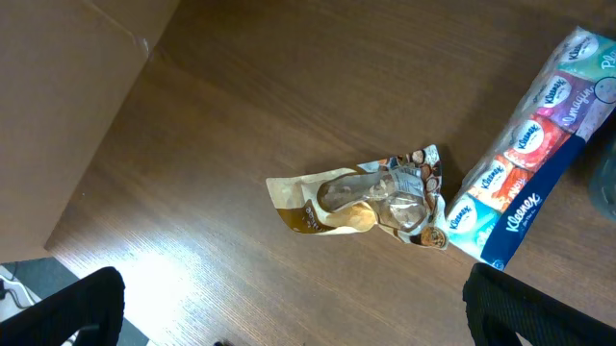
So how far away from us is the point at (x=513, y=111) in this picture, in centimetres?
38.8 centimetres
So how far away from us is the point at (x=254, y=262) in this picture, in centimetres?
43.9 centimetres
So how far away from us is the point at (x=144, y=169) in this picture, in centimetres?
51.1 centimetres
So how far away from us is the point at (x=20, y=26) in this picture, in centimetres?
38.3 centimetres
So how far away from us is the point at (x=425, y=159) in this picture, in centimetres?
39.7 centimetres
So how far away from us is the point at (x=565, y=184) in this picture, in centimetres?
36.1 centimetres
